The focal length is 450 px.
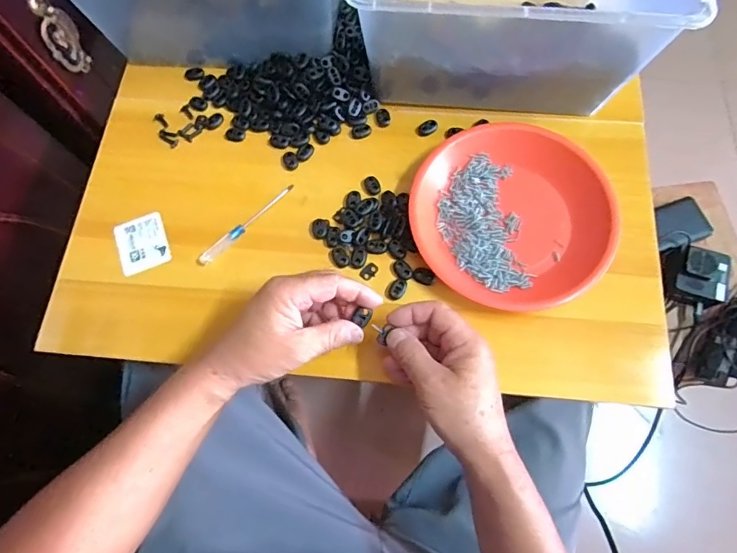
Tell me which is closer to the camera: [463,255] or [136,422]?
[136,422]

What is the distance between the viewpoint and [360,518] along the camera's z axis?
0.48 metres

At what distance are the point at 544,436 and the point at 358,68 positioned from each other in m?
0.46

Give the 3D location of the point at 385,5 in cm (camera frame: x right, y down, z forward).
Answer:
(1.4, -22.1, 37.1)

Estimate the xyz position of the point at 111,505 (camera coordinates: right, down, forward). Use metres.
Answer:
(-0.186, 0.166, 0.329)

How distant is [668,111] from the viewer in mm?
1113

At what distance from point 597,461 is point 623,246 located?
1012 mm

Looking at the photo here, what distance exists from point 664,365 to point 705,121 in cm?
94.4

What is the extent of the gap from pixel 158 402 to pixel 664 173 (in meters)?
1.17

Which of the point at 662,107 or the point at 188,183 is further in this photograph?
the point at 662,107

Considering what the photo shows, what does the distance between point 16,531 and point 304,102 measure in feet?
1.46

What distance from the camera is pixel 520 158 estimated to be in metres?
0.47

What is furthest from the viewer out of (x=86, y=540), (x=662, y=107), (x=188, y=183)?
(x=662, y=107)

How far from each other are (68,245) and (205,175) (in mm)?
157

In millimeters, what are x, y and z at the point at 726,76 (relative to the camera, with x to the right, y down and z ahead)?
(827, -462, 1051)

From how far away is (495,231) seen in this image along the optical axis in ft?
1.48

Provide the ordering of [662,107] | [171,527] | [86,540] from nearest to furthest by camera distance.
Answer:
1. [86,540]
2. [171,527]
3. [662,107]

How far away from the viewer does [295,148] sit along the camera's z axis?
19.68 inches

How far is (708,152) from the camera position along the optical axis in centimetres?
103.2

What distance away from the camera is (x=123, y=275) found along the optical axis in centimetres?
46.3

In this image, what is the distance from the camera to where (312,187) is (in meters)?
0.49

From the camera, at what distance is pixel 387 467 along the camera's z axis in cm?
84.7

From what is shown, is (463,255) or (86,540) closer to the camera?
(86,540)
